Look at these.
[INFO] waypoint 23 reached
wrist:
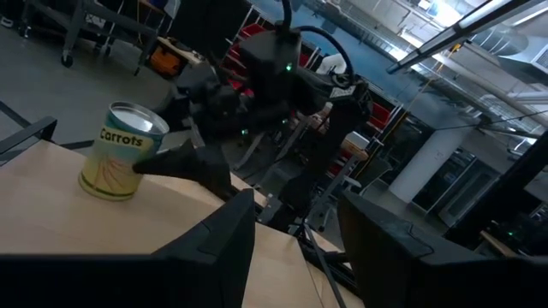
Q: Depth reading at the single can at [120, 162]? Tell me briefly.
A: Close to 0.31 metres.
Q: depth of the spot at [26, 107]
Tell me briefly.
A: Depth: 2.11 metres.
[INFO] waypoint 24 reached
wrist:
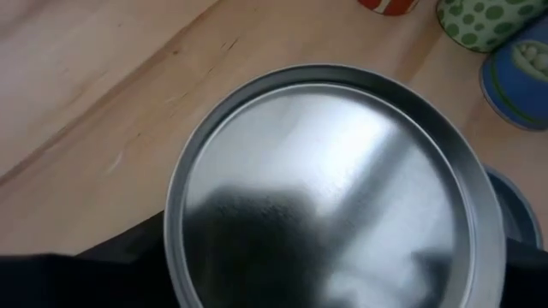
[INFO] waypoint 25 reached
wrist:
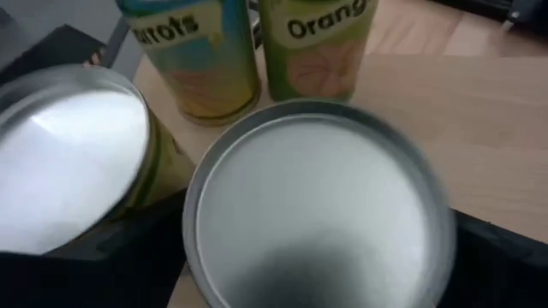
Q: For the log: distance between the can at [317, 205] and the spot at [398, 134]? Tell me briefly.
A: Somewhere around 0.03 metres.
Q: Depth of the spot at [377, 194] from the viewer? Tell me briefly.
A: Maybe 0.08 metres.
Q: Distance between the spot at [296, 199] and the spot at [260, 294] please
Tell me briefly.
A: roughly 0.03 metres
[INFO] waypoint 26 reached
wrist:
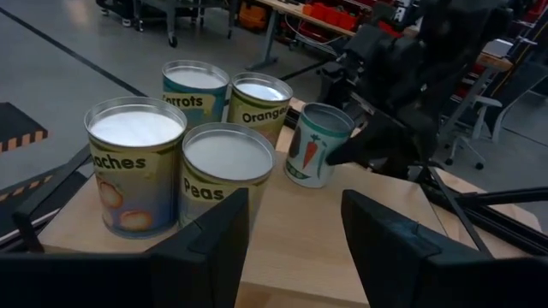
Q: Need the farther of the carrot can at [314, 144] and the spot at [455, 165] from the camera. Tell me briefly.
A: The more distant is the spot at [455, 165].
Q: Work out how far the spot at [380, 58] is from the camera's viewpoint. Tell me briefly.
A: Depth: 0.29 metres.
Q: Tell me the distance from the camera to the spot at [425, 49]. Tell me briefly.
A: The camera is 0.30 metres from the spot at [425, 49].
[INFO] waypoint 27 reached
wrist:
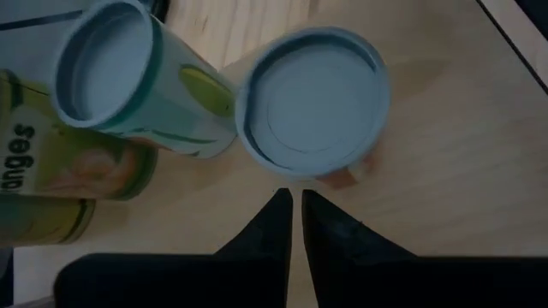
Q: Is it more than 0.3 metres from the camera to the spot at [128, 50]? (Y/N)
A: N.
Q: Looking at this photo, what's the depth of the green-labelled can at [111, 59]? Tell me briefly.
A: It's roughly 0.13 metres from the lens.
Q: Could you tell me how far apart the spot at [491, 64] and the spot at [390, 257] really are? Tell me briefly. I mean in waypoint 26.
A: Estimated: 2.79 metres.
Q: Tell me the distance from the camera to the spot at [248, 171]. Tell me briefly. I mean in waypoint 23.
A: Maybe 3.44 metres.
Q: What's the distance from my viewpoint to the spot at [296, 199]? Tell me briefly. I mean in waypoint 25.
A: It's 0.08 metres away.
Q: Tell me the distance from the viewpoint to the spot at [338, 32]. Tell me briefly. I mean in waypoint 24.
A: Its depth is about 0.19 metres.
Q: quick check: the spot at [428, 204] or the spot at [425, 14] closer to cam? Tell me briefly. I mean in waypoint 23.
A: Looks like the spot at [425, 14].
